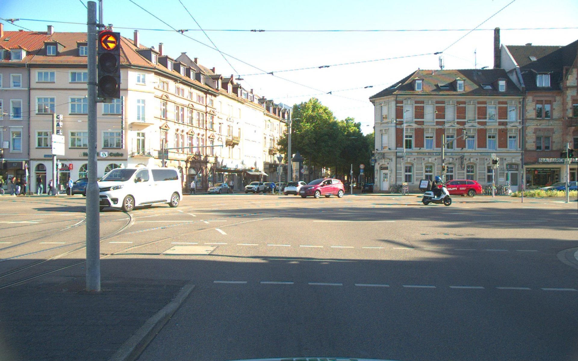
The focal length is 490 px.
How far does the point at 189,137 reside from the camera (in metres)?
68.6

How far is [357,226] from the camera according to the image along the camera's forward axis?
15199mm

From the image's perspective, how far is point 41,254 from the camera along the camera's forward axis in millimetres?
9122

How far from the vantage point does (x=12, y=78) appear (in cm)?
5697

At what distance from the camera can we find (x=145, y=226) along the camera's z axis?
14.4 meters

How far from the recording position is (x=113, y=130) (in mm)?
57159

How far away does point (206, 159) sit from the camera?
7335cm

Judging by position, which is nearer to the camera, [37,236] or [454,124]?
[37,236]

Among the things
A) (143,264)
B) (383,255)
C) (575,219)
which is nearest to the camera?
(143,264)

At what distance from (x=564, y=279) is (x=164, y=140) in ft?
192

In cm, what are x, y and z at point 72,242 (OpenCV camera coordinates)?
(-489, 137, 1074)

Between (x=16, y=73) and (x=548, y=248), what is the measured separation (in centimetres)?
6114

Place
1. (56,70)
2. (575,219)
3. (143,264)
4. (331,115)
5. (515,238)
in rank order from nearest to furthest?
(143,264) → (515,238) → (575,219) → (56,70) → (331,115)

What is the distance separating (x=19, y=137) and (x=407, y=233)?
187 feet

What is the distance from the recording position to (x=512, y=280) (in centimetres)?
752

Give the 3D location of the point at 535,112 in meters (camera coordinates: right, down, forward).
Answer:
(28.96, -7.44, 58.24)

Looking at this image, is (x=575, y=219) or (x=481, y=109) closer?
(x=575, y=219)

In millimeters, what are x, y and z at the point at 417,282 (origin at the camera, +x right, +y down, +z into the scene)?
(1883, 1523, 7426)

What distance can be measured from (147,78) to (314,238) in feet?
168

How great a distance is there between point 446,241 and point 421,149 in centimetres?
4751

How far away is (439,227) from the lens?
15.1 metres

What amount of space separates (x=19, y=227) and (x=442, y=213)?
15.6 meters

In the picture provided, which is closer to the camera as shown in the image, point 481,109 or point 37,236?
point 37,236
